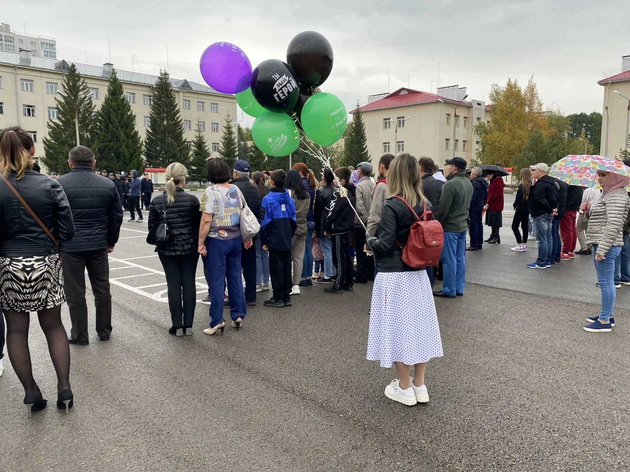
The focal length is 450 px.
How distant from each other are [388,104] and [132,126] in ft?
108

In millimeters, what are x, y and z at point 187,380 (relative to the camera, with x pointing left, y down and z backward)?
(1151, 1304, -4085)

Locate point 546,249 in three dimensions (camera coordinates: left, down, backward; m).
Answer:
(-4.59, 0.28, -8.99)

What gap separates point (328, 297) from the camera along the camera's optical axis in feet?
22.9

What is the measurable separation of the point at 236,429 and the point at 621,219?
4636mm

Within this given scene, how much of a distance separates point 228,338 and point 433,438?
275 cm

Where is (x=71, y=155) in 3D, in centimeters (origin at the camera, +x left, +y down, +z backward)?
(262, -86, -487)

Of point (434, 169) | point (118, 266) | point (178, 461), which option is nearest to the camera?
point (178, 461)

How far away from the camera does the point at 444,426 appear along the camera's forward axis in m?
3.30

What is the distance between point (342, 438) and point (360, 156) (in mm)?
54769

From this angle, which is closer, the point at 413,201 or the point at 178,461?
the point at 178,461

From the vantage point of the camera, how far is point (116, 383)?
4.02 metres

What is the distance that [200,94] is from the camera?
70035 millimetres

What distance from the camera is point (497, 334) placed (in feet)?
17.2

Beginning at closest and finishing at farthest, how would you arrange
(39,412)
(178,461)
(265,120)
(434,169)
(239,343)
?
(178,461) → (39,412) → (239,343) → (265,120) → (434,169)

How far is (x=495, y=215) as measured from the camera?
1243cm

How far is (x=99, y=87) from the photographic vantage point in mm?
61475

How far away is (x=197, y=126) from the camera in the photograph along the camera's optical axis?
222ft

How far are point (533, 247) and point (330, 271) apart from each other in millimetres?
6432

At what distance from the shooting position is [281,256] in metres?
6.51

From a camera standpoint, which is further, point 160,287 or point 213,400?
point 160,287

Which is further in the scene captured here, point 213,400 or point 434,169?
point 434,169

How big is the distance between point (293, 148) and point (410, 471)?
4.88m
